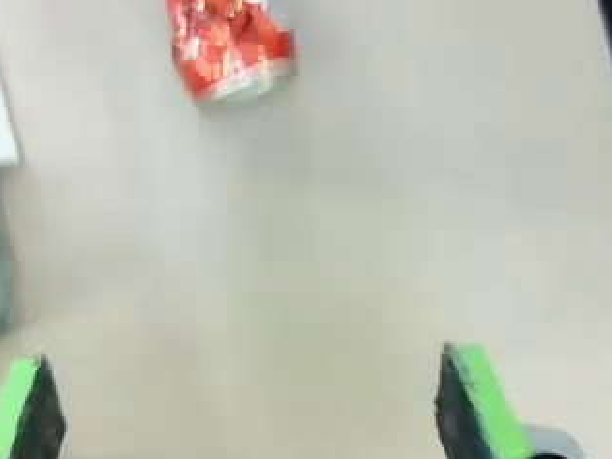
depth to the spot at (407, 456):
36.3 cm
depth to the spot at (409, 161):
34.9 cm
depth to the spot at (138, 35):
32.5 cm
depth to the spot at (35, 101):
32.1 cm
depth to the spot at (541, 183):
36.0 cm
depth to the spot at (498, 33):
34.9 cm
